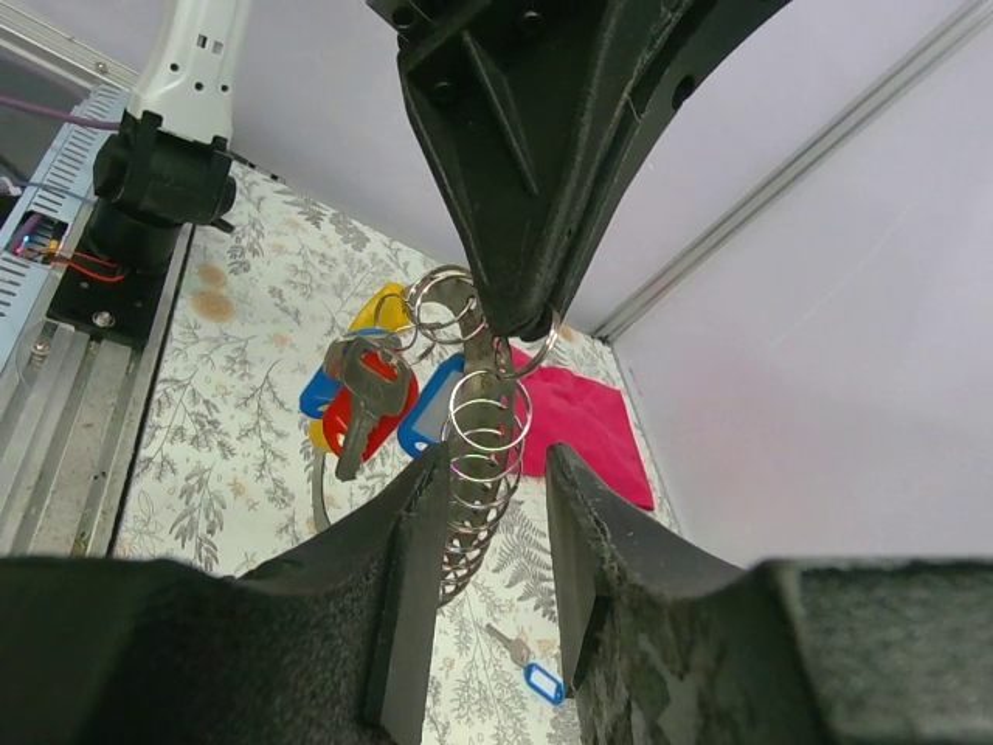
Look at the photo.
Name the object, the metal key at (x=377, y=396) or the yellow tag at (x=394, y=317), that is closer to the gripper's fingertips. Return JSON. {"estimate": "metal key"}
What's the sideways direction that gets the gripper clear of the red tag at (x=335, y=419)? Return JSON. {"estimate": "right"}
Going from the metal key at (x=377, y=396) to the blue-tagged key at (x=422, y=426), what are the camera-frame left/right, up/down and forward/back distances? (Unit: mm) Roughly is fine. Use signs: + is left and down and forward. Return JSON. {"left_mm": -13, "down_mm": 9, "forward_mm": 2}
